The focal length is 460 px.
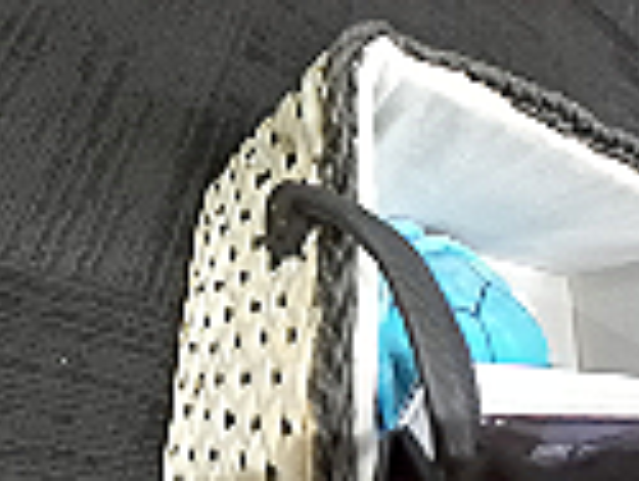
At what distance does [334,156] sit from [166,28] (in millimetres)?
241

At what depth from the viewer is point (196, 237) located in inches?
11.56

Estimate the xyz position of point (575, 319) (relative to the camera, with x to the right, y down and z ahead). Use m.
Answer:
(0.243, 0.076, 0.425)

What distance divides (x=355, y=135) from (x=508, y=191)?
0.158m

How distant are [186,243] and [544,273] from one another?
0.328 metres

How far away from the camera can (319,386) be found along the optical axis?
0.141 metres

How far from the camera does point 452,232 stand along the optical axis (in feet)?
1.166

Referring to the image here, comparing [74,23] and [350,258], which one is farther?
[74,23]

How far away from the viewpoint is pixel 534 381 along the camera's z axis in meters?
0.232

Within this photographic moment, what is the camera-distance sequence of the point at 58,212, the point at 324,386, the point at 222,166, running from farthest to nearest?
1. the point at 222,166
2. the point at 58,212
3. the point at 324,386

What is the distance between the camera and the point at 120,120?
307mm

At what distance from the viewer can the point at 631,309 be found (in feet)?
1.275

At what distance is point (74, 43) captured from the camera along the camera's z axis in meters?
0.306

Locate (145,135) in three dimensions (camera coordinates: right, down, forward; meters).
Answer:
(-0.116, -0.070, 0.313)

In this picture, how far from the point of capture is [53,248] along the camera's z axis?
0.880 feet

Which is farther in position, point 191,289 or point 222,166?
point 222,166

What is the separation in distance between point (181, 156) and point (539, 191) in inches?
9.33
